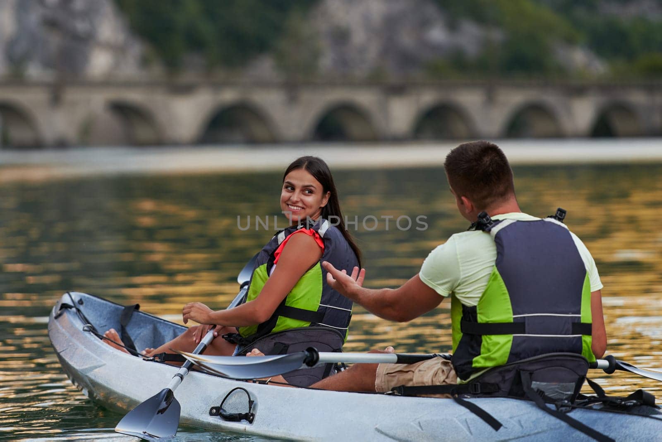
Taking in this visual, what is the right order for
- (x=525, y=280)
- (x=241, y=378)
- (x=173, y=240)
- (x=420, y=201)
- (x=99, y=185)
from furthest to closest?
(x=99, y=185) > (x=420, y=201) > (x=173, y=240) > (x=241, y=378) > (x=525, y=280)

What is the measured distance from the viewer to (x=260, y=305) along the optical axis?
37.1 feet

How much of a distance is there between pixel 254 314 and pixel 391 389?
980mm

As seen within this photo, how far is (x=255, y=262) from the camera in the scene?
1384cm

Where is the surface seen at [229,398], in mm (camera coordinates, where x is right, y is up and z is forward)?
(-522, -916, 11766)

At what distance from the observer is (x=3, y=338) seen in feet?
60.3

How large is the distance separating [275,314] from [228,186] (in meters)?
43.9

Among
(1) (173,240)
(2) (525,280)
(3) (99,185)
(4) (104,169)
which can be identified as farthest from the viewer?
(4) (104,169)

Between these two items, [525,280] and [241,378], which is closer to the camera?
[525,280]

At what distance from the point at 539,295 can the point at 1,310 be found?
12.1m

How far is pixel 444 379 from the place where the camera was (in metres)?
10.2

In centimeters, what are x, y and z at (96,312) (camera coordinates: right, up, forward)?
(-162, -63, 1574)

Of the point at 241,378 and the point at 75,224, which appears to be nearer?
the point at 241,378

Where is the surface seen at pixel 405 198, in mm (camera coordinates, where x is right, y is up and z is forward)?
(1470, 440, 44844)

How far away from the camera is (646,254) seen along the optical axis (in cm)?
2703

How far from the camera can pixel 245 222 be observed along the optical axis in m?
36.6

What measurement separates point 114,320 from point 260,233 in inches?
721

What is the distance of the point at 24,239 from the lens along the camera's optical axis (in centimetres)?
3287

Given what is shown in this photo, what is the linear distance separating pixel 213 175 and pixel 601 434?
57.5 meters

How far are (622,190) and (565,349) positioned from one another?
39.1 metres

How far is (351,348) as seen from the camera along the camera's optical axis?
16781 mm

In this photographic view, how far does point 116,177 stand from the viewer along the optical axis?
65562 millimetres

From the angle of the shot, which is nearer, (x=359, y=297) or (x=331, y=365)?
(x=359, y=297)
